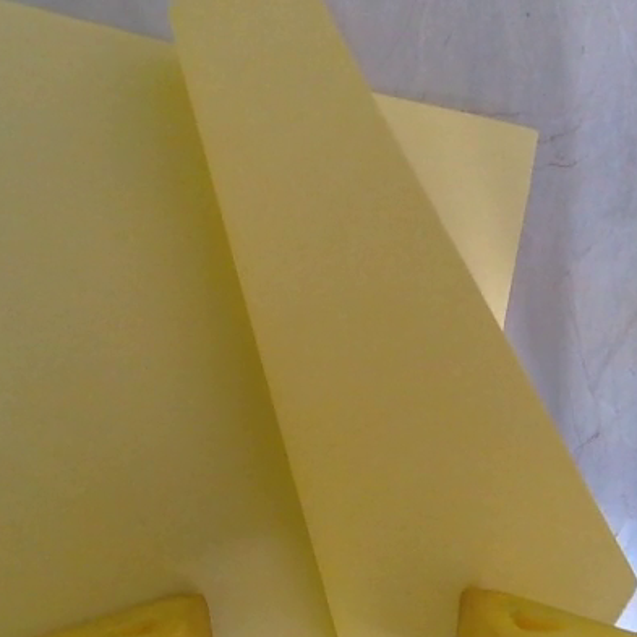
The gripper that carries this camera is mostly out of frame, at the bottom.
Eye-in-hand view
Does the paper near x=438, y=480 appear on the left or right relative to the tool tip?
right
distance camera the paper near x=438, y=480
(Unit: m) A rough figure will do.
0.09
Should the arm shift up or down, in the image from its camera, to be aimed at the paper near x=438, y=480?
up
